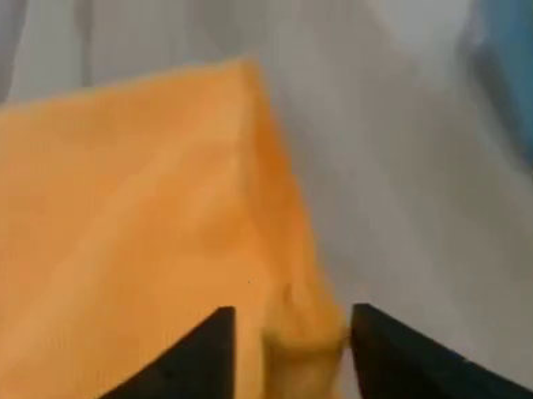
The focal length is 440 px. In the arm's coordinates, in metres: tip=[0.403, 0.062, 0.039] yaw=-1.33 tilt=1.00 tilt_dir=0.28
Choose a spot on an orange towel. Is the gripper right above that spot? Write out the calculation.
Orange towel: at (113, 219)
Spot straight below the gripper: (293, 326)
Error right in the picture ≈ -0.066 m
Error up in the picture ≈ 0.062 m
Picture right, in the arm's axes = (cos(yaw), sin(yaw)) = (cos(-1.33), sin(-1.33)) = (0.238, -0.971)
Picture up, in the arm's axes = (-sin(yaw), cos(yaw)) = (0.971, 0.238)
Move = error right × picture right + error up × picture up = -0.066 × (0.238, -0.971) + 0.062 × (0.971, 0.238) = (0.044, 0.079) m
Target = tip + move = (0.403, 0.062) + (0.044, 0.079) = (0.447, 0.141) m
Length of the move = √(0.044² + 0.079²) = 0.090 m
Lined up (within 0.02 m)? 0.090 ≥ 0.02, so no
